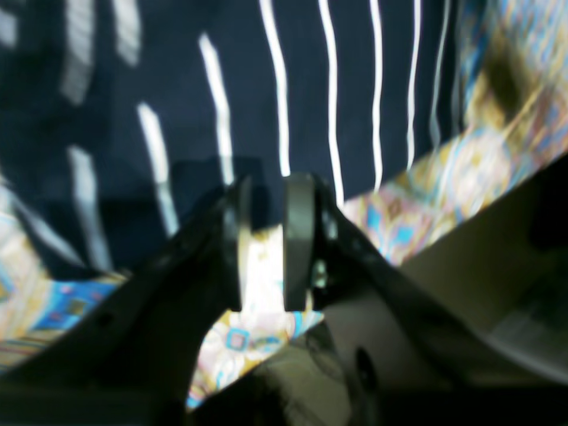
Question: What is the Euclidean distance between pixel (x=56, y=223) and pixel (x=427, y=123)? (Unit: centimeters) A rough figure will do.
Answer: Roughly 24 cm.

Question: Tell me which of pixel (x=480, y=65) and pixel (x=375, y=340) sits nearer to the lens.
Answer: Pixel (x=375, y=340).

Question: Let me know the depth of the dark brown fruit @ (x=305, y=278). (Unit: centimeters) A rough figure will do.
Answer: No dark brown fruit visible.

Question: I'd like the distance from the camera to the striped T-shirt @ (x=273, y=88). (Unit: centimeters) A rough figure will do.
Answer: Roughly 19 cm.

